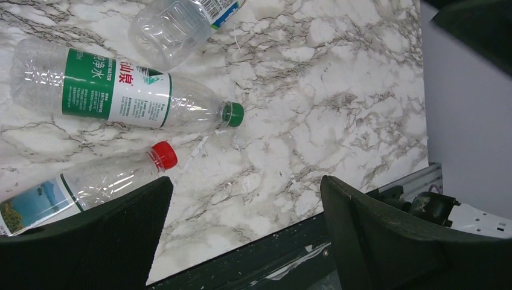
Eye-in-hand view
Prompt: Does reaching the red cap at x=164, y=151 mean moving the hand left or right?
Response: left

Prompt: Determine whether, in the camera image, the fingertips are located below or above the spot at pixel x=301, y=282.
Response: above

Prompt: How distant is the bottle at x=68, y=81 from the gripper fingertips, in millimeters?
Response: 189 mm

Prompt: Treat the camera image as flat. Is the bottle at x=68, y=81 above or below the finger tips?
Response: above

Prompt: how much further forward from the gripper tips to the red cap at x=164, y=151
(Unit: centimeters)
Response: 10.1 cm

